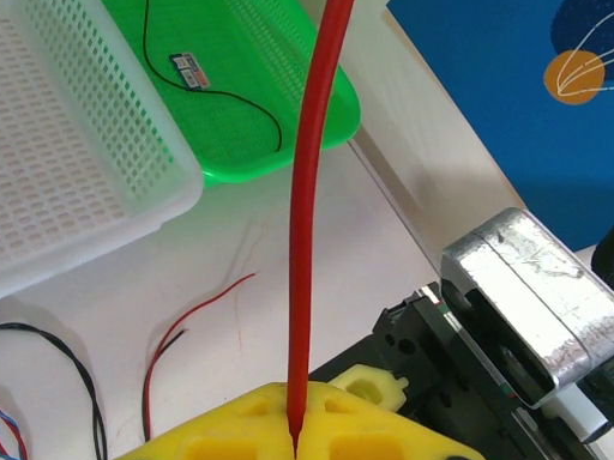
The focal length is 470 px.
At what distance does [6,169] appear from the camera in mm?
431

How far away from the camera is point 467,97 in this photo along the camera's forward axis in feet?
2.08

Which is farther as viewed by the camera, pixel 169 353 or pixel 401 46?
pixel 401 46

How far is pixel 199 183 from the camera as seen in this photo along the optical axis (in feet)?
1.37

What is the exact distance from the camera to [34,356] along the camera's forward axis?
0.39m

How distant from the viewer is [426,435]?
7.0cm

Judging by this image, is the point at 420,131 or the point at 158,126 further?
the point at 420,131

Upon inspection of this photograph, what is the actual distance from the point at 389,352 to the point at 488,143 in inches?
21.38

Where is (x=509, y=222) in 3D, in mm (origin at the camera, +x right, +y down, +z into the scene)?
(51, -2, 121)

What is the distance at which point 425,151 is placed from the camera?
709 millimetres

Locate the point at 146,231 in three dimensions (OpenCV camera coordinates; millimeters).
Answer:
(-130, 1, 377)

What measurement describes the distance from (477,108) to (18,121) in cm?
54.3

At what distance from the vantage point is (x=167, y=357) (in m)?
0.45

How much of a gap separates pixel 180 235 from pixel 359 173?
289 millimetres

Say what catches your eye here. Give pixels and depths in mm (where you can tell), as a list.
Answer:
- red wire (313,187)
- white basket (24,127): 455 mm
- green basket (338,113): 586 mm

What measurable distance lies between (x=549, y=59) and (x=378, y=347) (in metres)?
0.52

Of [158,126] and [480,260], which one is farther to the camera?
[158,126]

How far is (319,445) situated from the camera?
6.8cm
